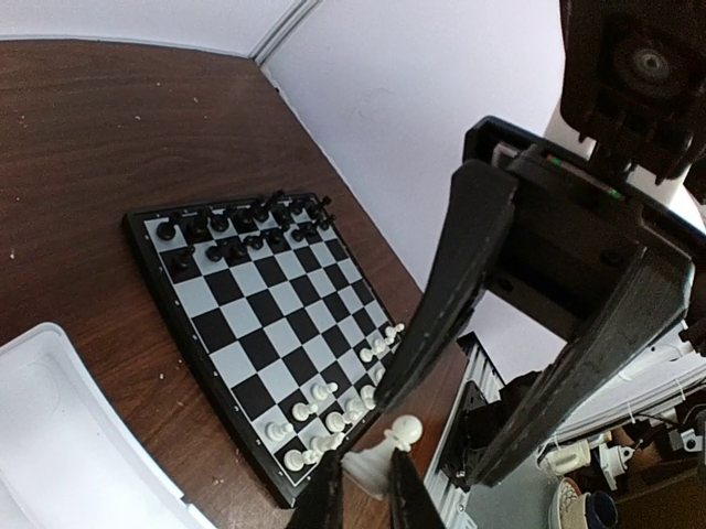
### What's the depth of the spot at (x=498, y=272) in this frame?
0.143 meters.

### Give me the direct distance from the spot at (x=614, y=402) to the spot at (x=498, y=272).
0.699 meters.

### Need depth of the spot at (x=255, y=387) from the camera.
0.289 meters.

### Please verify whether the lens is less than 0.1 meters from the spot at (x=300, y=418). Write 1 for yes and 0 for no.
0

